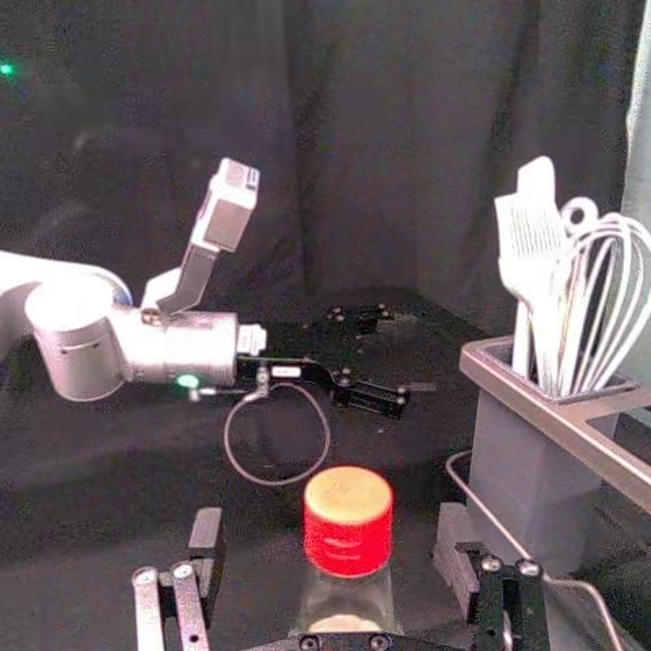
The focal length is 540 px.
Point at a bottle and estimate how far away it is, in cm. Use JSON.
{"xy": [349, 530], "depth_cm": 16.5}
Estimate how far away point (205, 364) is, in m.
0.388
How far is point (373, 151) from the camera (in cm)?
79.9
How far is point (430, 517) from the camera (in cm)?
40.2
